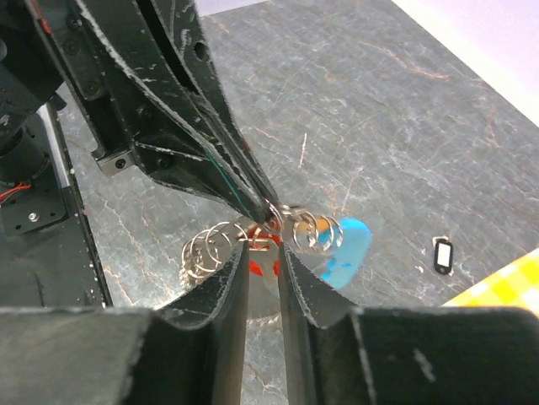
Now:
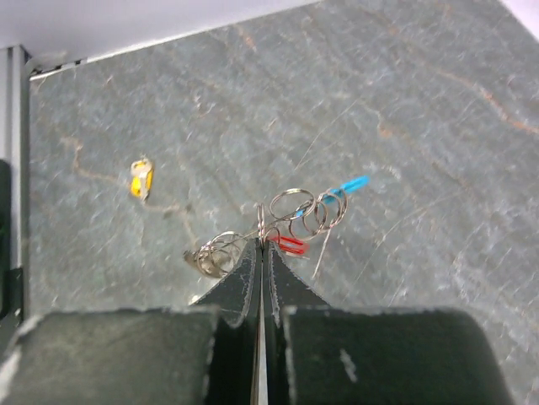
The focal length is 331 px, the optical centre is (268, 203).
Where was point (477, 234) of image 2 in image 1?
[400, 132]
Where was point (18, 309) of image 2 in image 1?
[77, 212]
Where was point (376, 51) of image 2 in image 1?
[315, 30]
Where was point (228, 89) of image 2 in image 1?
[213, 58]
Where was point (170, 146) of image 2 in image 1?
hidden
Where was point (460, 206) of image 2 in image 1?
[387, 117]
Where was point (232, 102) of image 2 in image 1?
[218, 66]
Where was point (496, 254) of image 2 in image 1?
[413, 142]
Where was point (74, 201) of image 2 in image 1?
hidden
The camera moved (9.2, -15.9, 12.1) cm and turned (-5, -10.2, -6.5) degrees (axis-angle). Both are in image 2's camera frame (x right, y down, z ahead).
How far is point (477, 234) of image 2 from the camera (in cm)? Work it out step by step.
In image 1: (400, 132)
Lens distortion: small
With the camera's turn undone = (400, 132) rotated by (5, 10.2, 6.5) degrees = (489, 114)
Disparity in y = 114 - 234 = -120 px
Pixels from centre = 114 - 203 = -89 px
Depth = (focal length * move down - pixels from centre * move ahead) / disparity = (331 * (-15.9) - (-89) * 12.1) / (-120) = (-5262.9 - (-1076.9)) / (-120) = -4186 / (-120) = 34.9 cm
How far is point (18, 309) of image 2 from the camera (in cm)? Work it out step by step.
In image 1: (77, 212)
Lens distortion: small
With the camera's turn undone = (77, 212) rotated by (5, 10.2, 6.5) degrees = (150, 167)
Disparity in y = 167 - 309 = -142 px
Pixels from centre = 167 - 203 = -36 px
Depth = (focal length * move down - pixels from centre * move ahead) / disparity = (331 * (-15.9) - (-36) * 12.1) / (-142) = (-5262.9 - (-435.6)) / (-142) = -4827.3 / (-142) = 34.0 cm
